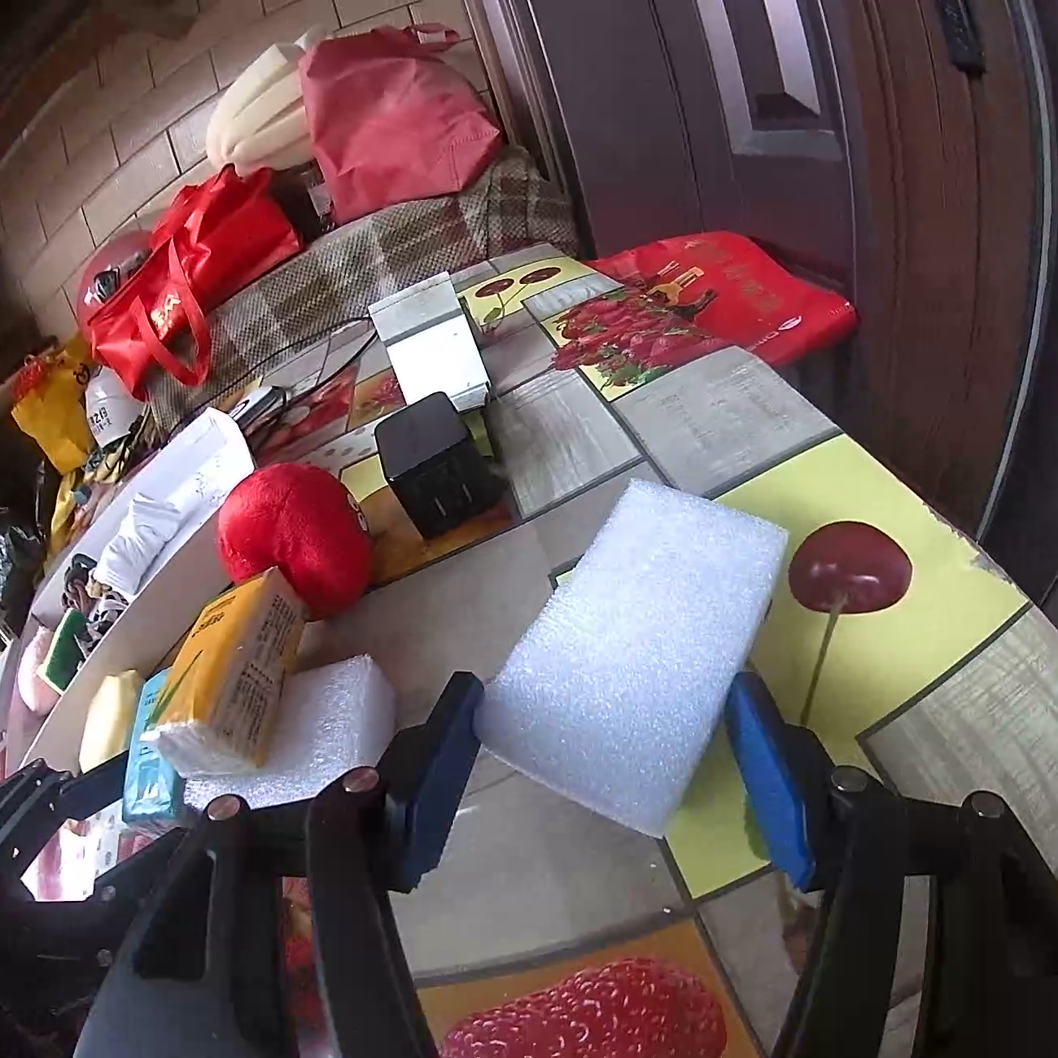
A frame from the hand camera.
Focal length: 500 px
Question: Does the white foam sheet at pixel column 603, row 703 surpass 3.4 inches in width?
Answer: No

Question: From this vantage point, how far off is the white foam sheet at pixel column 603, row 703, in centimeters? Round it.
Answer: 11

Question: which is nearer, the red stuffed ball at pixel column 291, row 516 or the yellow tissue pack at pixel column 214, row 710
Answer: yellow tissue pack

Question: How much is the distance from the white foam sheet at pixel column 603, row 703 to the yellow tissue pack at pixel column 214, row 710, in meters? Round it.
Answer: 0.11

